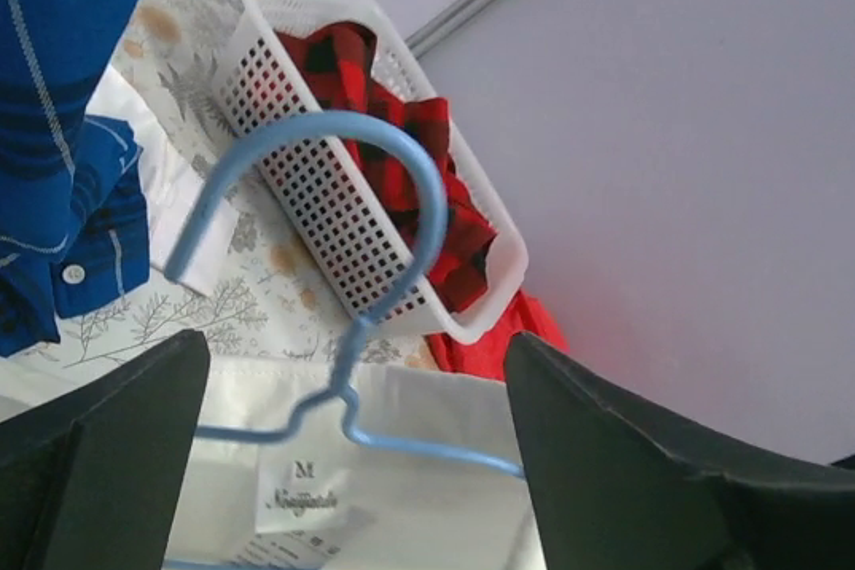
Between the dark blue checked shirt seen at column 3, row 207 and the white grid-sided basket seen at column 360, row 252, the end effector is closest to the dark blue checked shirt.
